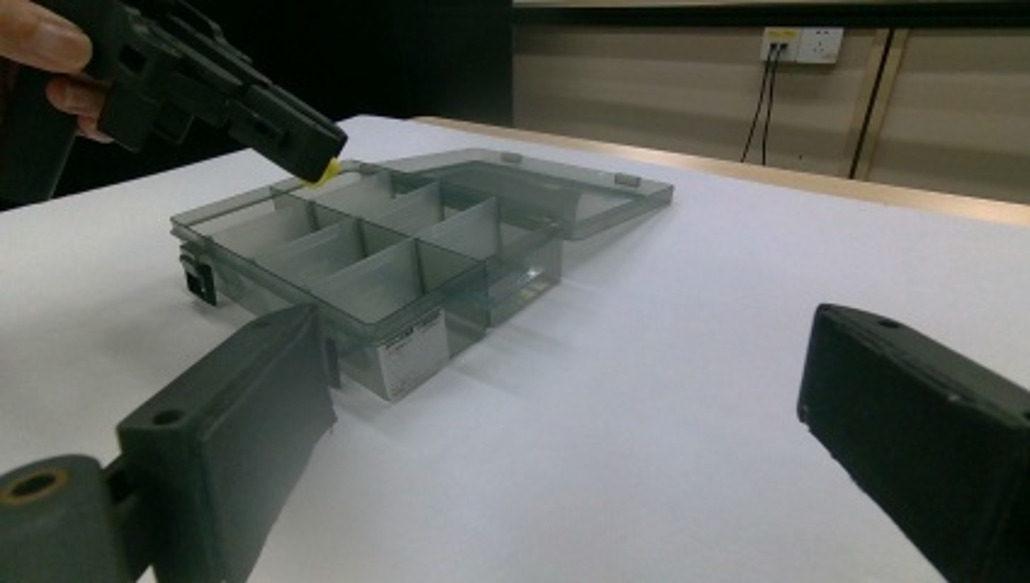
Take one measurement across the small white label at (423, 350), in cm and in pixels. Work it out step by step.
Real span ≈ 3.1 cm
Edges: (385, 374), (445, 337)
Span in the image = √((445 - 385)² + (374 - 337)²) = 70 px
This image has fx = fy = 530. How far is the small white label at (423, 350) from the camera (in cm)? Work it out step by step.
Distance from the camera = focal length × real span / span in the image = 530 × 3.1 / 70 = 23.5 cm
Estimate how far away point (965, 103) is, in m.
1.154
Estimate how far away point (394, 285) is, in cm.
26.4
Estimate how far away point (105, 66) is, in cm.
19.6
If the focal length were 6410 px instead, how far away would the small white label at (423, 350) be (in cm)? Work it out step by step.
Distance from the camera = focal length × real span / span in the image = 6410 × 3.1 / 70 = 283.9 cm
